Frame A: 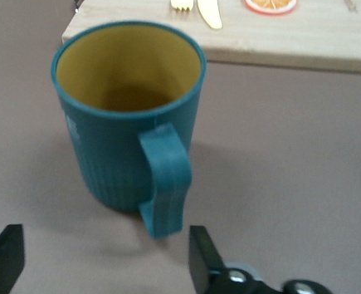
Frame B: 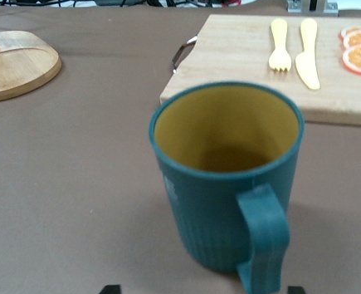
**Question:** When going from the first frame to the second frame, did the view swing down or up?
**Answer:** up

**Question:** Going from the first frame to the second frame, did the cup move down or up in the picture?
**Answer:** down

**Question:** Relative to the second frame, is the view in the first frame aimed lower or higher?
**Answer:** lower

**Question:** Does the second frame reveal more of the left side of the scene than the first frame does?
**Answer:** yes

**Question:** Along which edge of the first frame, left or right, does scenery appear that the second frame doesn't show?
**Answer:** right

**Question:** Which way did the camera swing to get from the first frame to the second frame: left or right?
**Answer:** left

